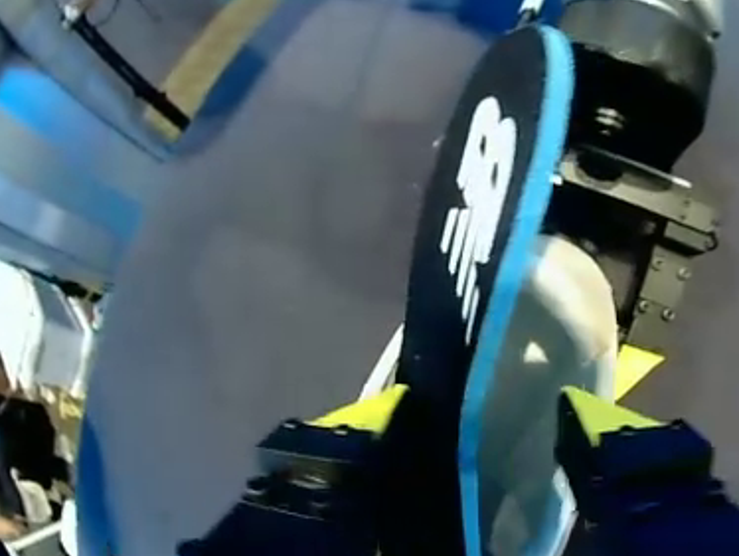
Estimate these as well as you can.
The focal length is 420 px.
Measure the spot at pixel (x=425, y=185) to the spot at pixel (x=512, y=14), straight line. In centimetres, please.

I'd say 16.8 cm.

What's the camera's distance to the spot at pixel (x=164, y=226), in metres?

Around 0.362 m.

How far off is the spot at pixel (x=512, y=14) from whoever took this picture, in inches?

10.7 in or so.

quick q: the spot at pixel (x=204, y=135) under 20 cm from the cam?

no

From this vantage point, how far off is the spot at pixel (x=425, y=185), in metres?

0.262 m from the camera.

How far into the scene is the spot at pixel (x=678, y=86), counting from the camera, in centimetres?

The spot at pixel (x=678, y=86) sits about 9.0 cm away.

